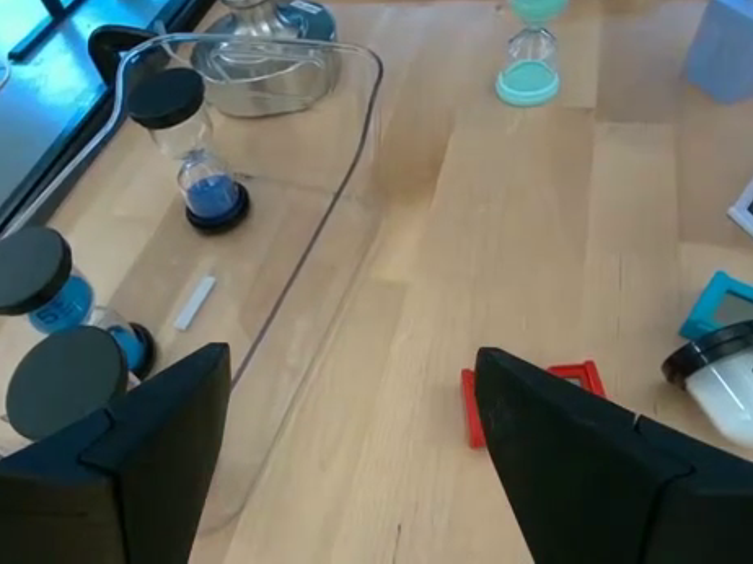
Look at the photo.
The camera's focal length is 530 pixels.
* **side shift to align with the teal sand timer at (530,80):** 6 inches right
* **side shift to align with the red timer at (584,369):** 5 inches right
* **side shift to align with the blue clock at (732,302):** 8 inches right
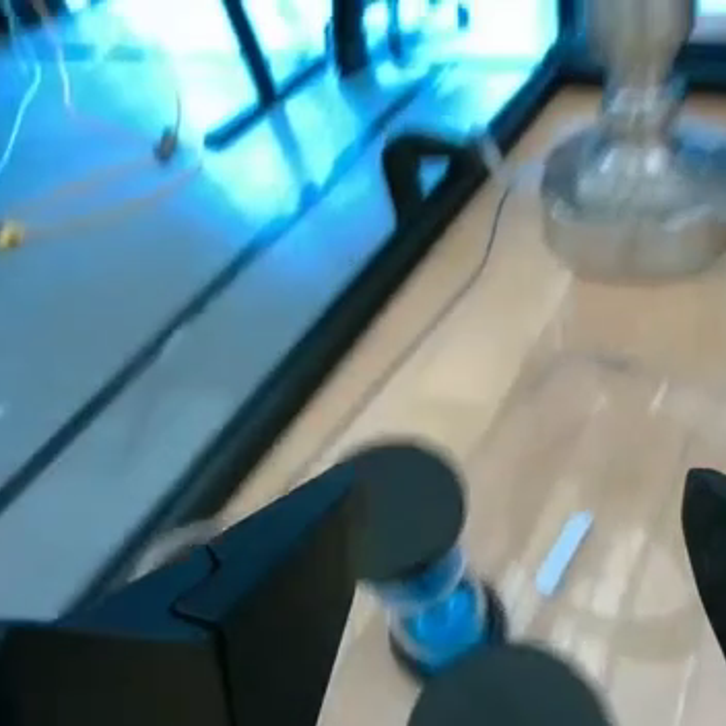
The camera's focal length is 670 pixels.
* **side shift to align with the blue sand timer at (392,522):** 1 inch left
